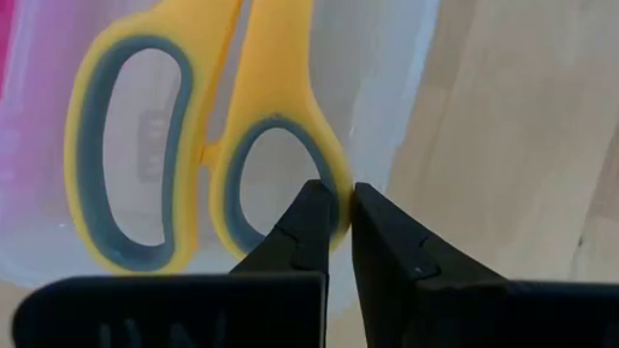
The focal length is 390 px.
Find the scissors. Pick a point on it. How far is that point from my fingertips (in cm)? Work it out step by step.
Where the fingertips would meet: pixel (344, 204), depth ~ 11.0 cm
Scissors: pixel (186, 28), depth ~ 8.5 cm
Forward = object depth - fingertip depth = 8.5 - 11.0 = -2.5 cm
Right of the fingertips ~ -3.7 cm
Down from the fingertips ~ -4.3 cm
Straight-line distance = sqrt(forward**2 + right**2 + down**2) = sqrt((-2.5)**2 + (-3.7)**2 + (-4.3)**2) = 6.2 cm
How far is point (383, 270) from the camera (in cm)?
7.1
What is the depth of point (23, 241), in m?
0.156
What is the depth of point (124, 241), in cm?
10.5
